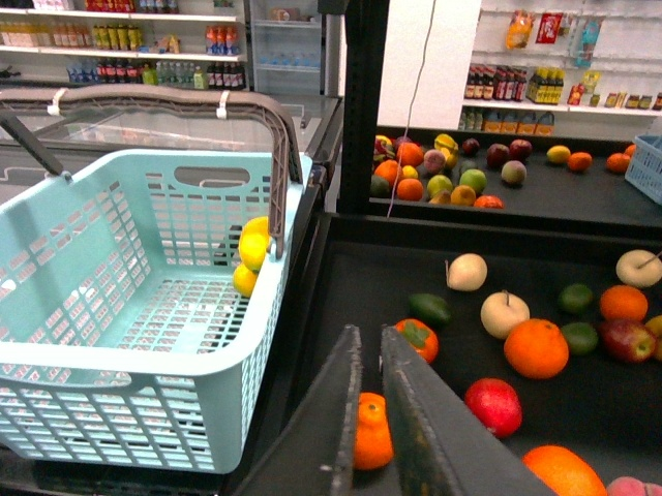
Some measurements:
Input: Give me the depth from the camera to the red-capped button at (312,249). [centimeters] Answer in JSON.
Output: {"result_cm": null}
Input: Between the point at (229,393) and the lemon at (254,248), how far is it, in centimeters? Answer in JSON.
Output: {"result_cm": 24.8}
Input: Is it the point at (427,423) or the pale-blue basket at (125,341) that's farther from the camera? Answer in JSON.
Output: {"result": "pale-blue basket at (125,341)"}
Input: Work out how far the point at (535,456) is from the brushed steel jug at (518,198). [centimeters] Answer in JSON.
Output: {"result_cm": null}
